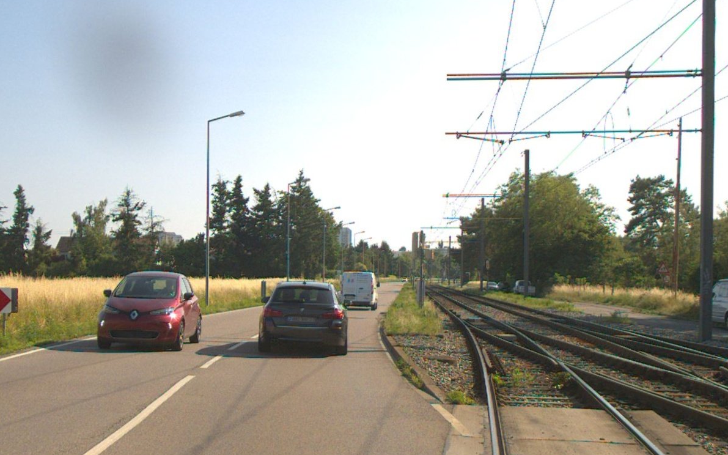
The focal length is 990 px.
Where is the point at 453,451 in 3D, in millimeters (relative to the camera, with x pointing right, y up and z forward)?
(795, -1897, 8772)

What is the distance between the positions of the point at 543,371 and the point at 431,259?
82.5 ft

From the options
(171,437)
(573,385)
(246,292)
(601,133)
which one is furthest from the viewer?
(246,292)

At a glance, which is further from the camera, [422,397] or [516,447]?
[422,397]

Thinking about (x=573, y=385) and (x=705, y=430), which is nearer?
(x=705, y=430)

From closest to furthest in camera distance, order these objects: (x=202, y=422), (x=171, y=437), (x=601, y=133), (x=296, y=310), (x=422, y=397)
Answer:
(x=171, y=437) → (x=202, y=422) → (x=422, y=397) → (x=296, y=310) → (x=601, y=133)

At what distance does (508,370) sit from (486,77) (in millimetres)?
13043

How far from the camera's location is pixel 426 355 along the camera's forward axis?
66.6 ft

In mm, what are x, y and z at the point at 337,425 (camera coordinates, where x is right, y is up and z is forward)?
(-279, -1947, 10147)

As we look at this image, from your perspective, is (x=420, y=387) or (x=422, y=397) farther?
(x=420, y=387)

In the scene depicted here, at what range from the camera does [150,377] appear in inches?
560

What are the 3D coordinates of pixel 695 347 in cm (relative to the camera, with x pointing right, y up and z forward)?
(866, -301, 2632)

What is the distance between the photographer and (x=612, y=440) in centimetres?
969

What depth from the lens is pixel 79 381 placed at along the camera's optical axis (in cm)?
1333

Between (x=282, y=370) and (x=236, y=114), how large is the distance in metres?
29.7

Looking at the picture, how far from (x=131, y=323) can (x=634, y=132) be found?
16.8 meters

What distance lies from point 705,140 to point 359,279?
2550 centimetres

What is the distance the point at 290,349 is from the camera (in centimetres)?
2155

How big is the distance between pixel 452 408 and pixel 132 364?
6592 mm

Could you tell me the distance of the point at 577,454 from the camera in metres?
8.81

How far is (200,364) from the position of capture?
16.9m

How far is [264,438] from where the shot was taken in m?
9.13

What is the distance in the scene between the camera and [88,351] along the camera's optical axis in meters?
18.7
